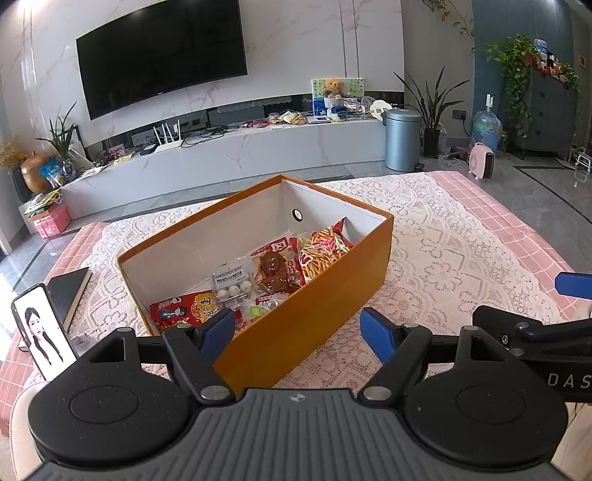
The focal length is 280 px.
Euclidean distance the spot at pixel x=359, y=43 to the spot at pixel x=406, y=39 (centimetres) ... 40
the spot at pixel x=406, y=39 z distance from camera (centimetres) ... 152
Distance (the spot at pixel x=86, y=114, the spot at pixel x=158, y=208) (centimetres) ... 105
